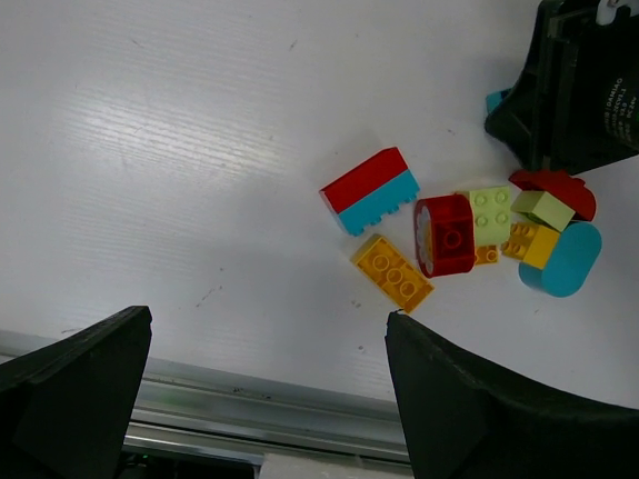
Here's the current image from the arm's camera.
Which way, left or right, should you tell someone standing in front of the camera and facing it to turn so the lime green studded brick @ (539,206) is straight ahead? -> Left.
Which direction, left or right, would the lime green studded brick @ (539,206) need to go to end up on the other side of the blue brick @ (368,211) as seen by the camera? -> Left.
